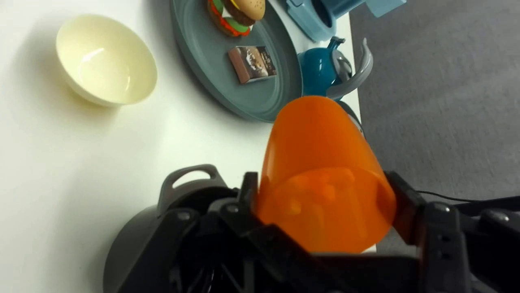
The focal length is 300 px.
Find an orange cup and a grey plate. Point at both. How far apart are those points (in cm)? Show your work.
Orange cup: at (313, 134), depth ≈ 16.0 cm
Grey plate: at (264, 95), depth ≈ 44.6 cm
Difference in the image plane ≈ 7.4 cm
Depth difference = 44.6 - 16.0 = 28.6 cm
Straight-line distance = √(difference in the image plane² + depth difference²) = √(7.4² + 28.6²) = 29.5 cm
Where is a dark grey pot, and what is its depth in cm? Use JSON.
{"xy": [134, 240], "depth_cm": 23.4}
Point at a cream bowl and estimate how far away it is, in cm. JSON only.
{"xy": [106, 61], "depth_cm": 26.4}
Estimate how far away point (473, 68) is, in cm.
102.2
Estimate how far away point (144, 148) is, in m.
0.29
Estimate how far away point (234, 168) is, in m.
0.37
